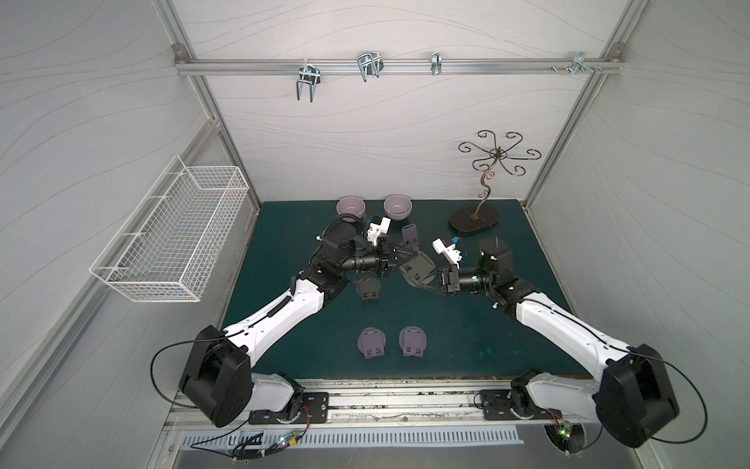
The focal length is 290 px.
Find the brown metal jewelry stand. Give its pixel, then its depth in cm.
(474, 219), 116.8 cm
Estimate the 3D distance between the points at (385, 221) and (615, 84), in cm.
78.3
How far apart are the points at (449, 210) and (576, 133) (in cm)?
50.3
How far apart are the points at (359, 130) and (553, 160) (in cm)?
73.2
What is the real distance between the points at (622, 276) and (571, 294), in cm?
25.1
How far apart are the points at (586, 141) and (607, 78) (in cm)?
18.2
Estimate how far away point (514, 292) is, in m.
0.608
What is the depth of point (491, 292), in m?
0.629
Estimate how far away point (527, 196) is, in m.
1.251
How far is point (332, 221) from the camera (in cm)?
60.0
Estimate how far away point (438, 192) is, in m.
1.223
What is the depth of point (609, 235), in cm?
83.6
